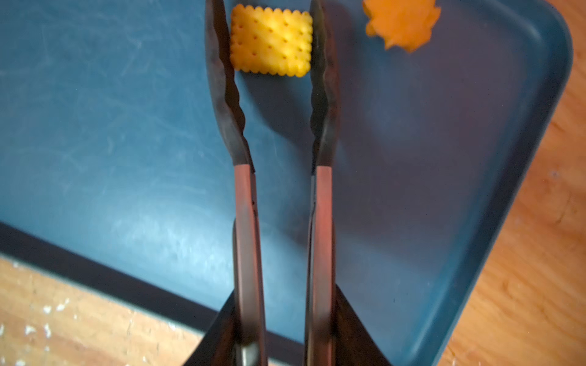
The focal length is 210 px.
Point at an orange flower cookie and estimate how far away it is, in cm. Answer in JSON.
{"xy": [400, 21], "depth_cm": 11.9}
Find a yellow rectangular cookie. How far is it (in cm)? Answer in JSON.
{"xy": [271, 44], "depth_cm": 11.2}
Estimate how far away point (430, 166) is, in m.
0.144
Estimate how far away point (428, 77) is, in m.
0.139
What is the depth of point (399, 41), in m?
0.121
